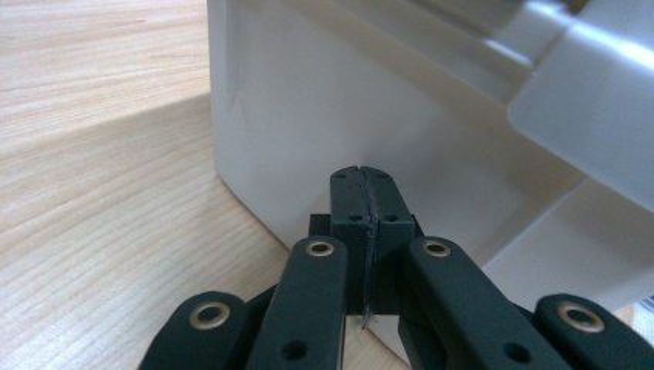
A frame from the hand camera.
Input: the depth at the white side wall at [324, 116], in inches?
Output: 4.2
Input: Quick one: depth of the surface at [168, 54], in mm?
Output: 266
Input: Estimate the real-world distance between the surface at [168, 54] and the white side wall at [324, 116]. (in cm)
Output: 22.0
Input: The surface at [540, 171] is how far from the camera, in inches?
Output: 2.8
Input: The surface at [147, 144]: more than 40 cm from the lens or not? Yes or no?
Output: No
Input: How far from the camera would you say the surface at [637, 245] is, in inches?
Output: 2.6
